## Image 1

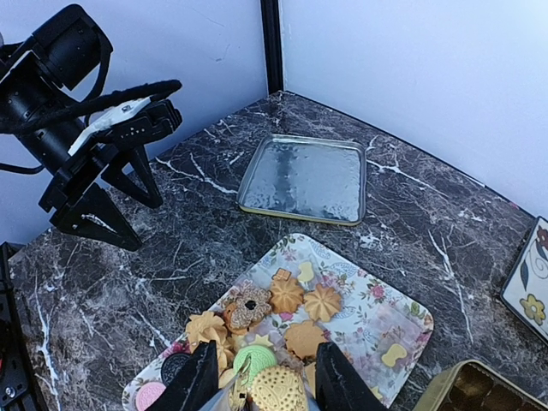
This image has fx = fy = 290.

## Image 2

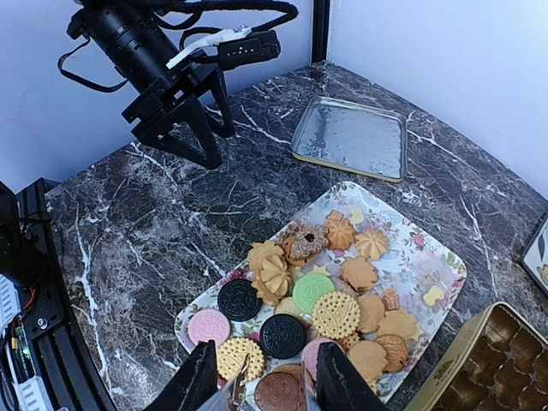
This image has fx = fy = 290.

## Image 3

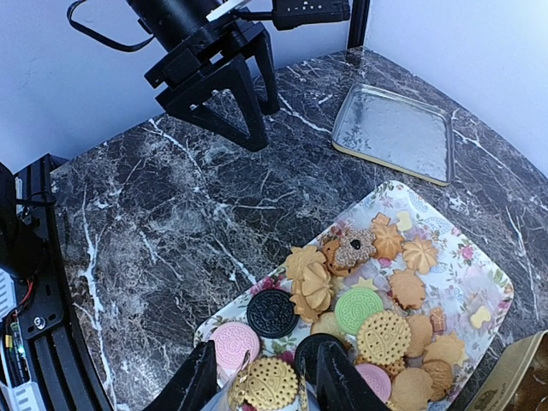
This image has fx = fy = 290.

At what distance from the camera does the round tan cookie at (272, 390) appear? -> 20.9 centimetres
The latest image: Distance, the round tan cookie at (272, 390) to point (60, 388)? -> 21.6 centimetres
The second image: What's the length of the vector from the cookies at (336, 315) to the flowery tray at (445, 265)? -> 16.4 centimetres
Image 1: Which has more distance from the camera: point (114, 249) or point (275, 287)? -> Point (114, 249)
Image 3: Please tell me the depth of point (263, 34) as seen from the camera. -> 22.0 centimetres
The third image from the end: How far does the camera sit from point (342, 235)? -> 38.1 centimetres
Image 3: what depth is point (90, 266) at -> 29.0 centimetres
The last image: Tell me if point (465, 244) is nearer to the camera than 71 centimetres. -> Yes
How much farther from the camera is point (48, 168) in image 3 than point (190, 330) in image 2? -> 11.0 centimetres
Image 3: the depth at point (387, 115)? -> 43.1 centimetres
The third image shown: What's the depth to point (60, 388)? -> 20.7 centimetres
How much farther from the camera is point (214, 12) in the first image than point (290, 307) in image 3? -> 25.7 centimetres
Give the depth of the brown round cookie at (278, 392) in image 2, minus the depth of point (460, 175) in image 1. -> -21.8 centimetres
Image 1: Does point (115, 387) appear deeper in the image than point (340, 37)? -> No
